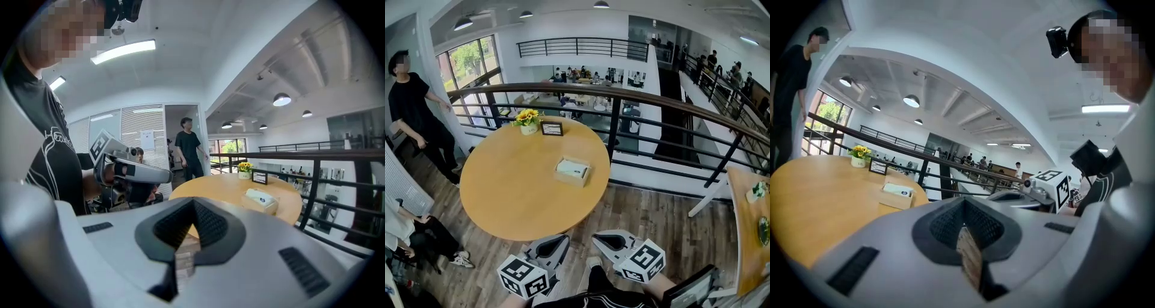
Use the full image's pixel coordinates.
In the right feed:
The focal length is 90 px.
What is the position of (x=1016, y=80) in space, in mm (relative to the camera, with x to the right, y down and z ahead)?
(1123, -1527, 1420)

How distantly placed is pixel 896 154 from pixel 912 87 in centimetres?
382.0

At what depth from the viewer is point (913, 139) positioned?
5188mm

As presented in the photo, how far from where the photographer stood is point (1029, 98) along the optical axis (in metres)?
1.66

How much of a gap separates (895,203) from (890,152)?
231.21 inches

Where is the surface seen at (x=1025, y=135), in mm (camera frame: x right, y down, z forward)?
(1411, -414, 1780)

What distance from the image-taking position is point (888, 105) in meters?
4.09

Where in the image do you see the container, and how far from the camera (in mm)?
[895, 197], 316 mm

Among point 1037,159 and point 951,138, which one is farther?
point 951,138

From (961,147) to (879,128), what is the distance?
5.37 m

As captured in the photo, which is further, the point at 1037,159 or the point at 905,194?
the point at 1037,159

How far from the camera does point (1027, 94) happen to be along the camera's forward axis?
5.280 ft

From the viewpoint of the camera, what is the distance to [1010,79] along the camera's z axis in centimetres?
134.9

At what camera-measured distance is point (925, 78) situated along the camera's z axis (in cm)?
214.0

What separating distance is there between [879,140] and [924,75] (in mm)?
2567

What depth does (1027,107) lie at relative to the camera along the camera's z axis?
5.215ft

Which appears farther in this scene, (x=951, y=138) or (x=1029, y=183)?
(x=951, y=138)

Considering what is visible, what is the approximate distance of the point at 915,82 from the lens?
271.1 centimetres
